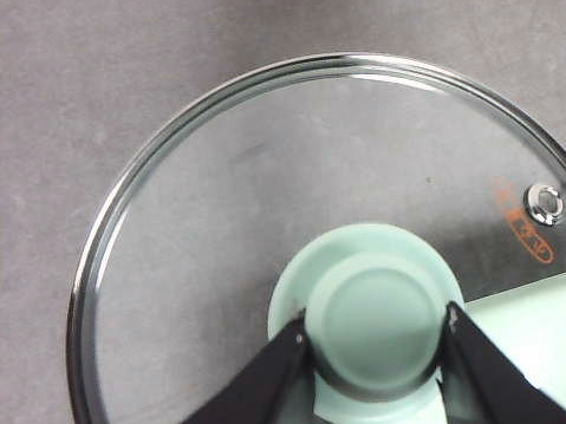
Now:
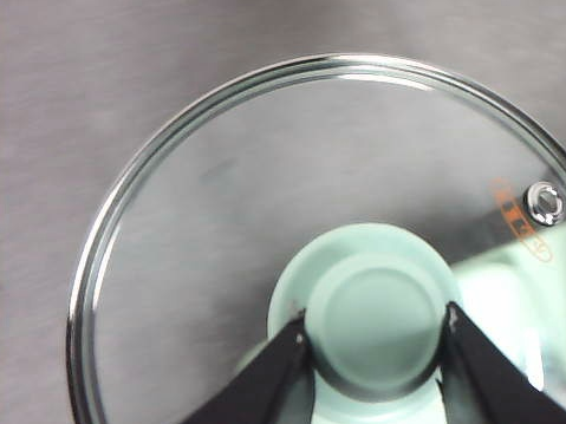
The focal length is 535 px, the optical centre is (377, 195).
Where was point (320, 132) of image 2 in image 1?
[402, 142]
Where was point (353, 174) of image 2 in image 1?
[433, 185]
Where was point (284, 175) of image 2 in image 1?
[365, 182]
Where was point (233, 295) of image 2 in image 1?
hidden
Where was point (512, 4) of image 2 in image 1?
out of view
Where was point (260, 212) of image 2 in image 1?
[340, 217]
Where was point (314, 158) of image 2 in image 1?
[395, 167]
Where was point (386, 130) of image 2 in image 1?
[467, 143]
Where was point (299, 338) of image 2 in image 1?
on the gripper
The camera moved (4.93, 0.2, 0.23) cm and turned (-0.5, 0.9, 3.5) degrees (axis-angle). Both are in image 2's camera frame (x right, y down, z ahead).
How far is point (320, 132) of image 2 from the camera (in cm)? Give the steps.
Match in image 1: (402, 142)
Lens distortion: small
With the camera's turn undone = (402, 142) rotated by (0.5, -0.9, -3.5) degrees = (390, 136)
Disparity in x = 390 - 320 = 70 px
Pixels from centre = 390 - 377 = 13 px
Depth = (focal length * move right - pixels from centre * move ahead) / disparity = (535 * 4.93 - 13 * 0.23) / 70 = (2637.55 - 2.99) / 70 = 2634.56 / 70 = 37.6 cm
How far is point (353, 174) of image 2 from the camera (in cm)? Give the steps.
Match in image 1: (433, 185)
Lens distortion: small
With the camera's turn undone = (433, 185) rotated by (0.5, -0.9, -3.5) degrees = (424, 177)
Disparity in x = 424 - 353 = 71 px
Pixels from centre = 424 - 377 = 47 px
Depth = (focal length * move right - pixels from centre * move ahead) / disparity = (535 * 4.93 - 47 * 0.23) / 71 = (2637.55 - 10.81) / 71 = 2626.74 / 71 = 37.0 cm
